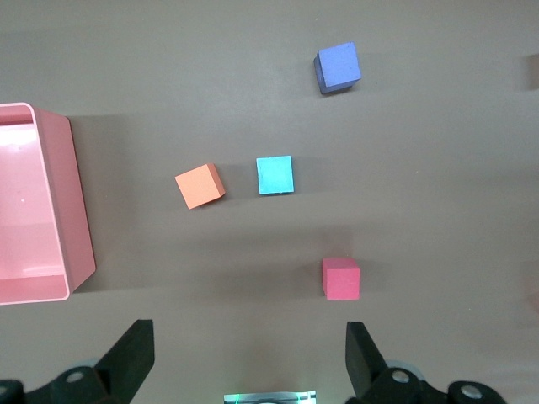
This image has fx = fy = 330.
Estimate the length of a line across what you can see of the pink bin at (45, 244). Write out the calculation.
Physical size ~ 31.6 cm
Edge pixels: (47, 112), (47, 300)
Size in the image = 300 - 112 = 188 px
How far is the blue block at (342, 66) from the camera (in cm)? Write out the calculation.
Physical size ~ 6.8 cm
Edge pixels: (316, 73), (358, 62)
Size in the image = sqrt((358 - 316)**2 + (73 - 62)**2) = 43 px
Distance = focal length * physical size / size in the image = 330 * 6.8 / 43 = 52.2 cm
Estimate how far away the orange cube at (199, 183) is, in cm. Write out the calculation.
Physical size ~ 5.9 cm
Edge pixels: (194, 169), (207, 202)
Size in the image = sqrt((207 - 194)**2 + (202 - 169)**2) = 35 px
Distance = focal length * physical size / size in the image = 330 * 5.9 / 35 = 55.6 cm
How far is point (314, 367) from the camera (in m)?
0.677
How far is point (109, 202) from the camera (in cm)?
61.8
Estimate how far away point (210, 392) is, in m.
0.688
